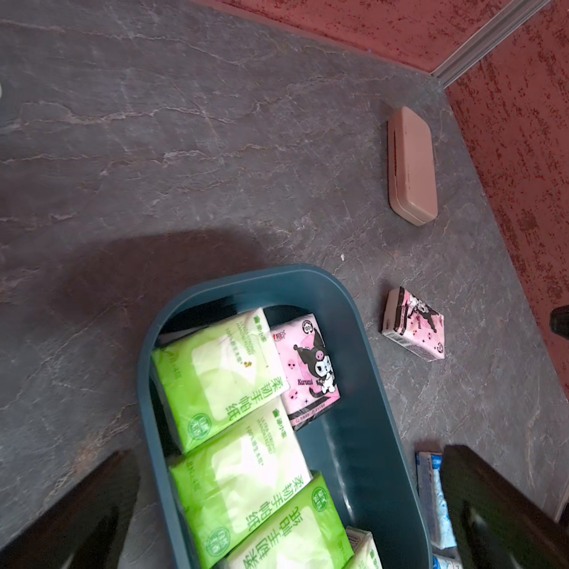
Which way should I jog the tool to line it up with the plain pink case located at (x=412, y=200), left or right?
Answer:
Right
Would moving the gripper 30 in in its pointing direction leave it still before the plain pink case located at (x=412, y=200)? True or false?
Answer:
False
How should I move — left/right, up/down — so the gripper aims at the green-and-white packet located at (x=244, y=472)? In inches, please.
Answer:
Left: 1.0 in, down: 3.2 in
